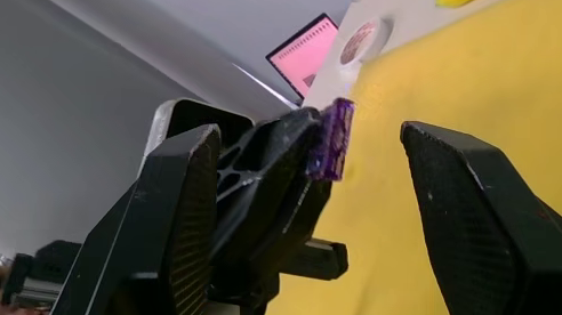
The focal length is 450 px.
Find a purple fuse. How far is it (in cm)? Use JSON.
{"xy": [326, 159], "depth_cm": 11.1}
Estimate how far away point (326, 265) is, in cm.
18.0
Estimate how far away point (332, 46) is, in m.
0.817
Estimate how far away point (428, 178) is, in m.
0.093
